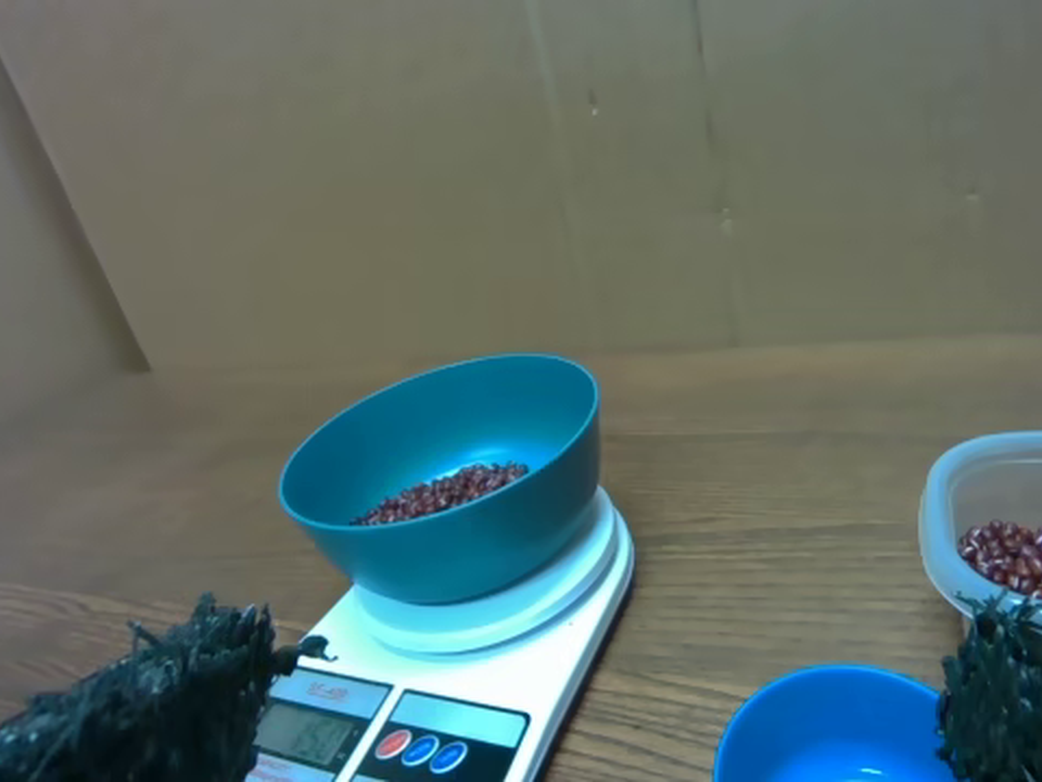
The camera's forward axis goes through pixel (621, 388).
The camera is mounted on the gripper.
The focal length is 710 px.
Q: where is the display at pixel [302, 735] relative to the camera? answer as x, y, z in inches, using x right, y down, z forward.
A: (-5.6, 6.1, 12.4)
